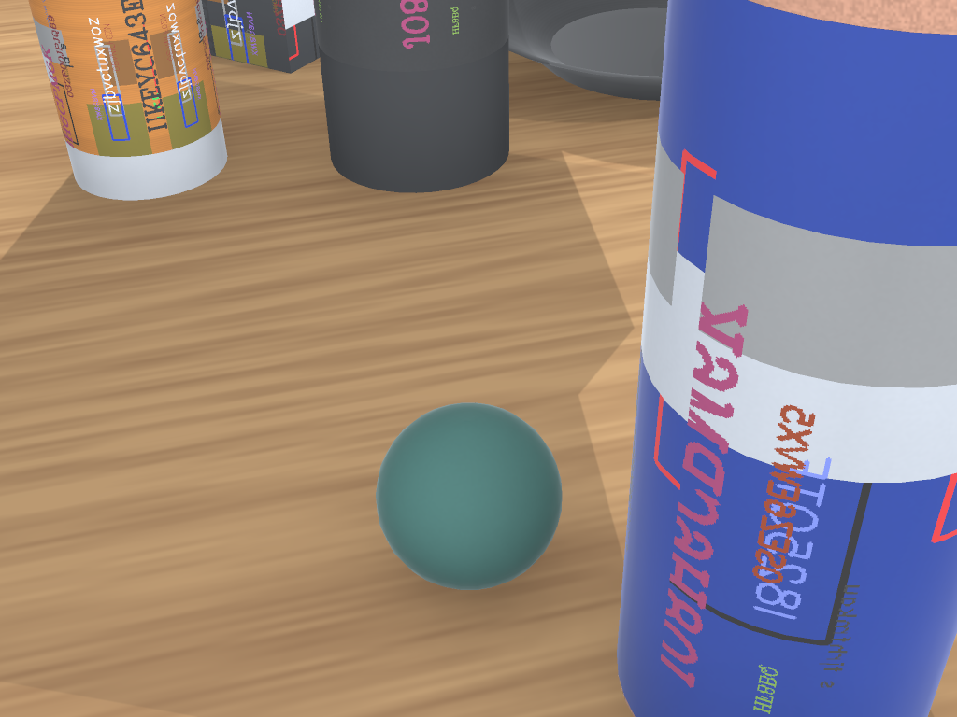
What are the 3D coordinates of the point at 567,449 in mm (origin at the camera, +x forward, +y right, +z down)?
(254, 20, 21)

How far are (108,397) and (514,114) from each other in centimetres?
19.0

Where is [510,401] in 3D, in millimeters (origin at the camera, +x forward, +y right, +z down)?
(269, 8, 10)

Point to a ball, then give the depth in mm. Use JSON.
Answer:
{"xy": [468, 496], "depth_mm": 199}

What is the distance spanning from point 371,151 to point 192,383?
0.353ft

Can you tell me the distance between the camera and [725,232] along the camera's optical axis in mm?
128

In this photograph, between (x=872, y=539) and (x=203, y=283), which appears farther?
(x=203, y=283)

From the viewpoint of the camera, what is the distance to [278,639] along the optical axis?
212 mm

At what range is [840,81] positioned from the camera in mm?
110

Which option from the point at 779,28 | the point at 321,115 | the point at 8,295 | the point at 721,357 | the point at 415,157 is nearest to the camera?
the point at 779,28

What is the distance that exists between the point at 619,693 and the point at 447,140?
19.6 cm

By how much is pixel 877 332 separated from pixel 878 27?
34 mm

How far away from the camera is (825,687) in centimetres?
16.0

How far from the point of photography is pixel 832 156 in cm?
11.5

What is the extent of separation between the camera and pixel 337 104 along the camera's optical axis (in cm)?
34.9

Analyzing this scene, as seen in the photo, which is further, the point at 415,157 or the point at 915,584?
the point at 415,157

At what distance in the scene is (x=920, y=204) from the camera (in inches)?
4.51

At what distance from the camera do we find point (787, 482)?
0.14m
